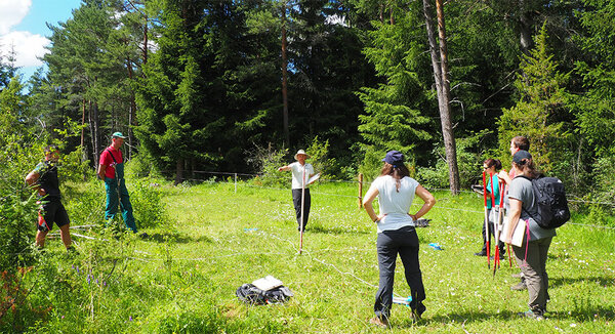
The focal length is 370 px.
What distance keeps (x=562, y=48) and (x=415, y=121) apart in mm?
6814

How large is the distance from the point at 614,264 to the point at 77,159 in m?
9.57

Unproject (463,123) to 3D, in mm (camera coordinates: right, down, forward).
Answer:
(8155, -2273, 19250)

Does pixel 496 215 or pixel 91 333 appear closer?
pixel 91 333

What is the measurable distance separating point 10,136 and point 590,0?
16.7 meters

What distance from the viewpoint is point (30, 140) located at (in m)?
6.29

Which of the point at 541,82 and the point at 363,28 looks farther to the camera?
the point at 363,28

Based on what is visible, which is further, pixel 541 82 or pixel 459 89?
pixel 459 89

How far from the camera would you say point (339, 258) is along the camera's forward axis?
21.0 ft

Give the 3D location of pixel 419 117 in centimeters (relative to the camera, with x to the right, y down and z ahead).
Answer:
(560, -248, 1841)

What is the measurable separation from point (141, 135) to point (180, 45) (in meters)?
5.52

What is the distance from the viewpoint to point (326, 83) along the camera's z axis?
84.9 ft

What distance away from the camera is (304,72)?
2552 cm

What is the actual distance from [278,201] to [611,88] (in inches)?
476

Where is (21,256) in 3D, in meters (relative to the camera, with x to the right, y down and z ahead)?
(-3.02, 0.95, 3.89)

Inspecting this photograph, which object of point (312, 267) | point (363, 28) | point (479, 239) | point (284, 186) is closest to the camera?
point (312, 267)

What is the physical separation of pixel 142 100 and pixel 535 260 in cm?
2121

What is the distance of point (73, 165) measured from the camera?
6344 mm

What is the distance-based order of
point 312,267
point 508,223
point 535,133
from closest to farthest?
1. point 508,223
2. point 312,267
3. point 535,133

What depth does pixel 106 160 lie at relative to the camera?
22.4ft

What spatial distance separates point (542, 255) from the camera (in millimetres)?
4047

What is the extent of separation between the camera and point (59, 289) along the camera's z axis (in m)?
3.78

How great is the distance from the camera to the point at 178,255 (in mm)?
6246
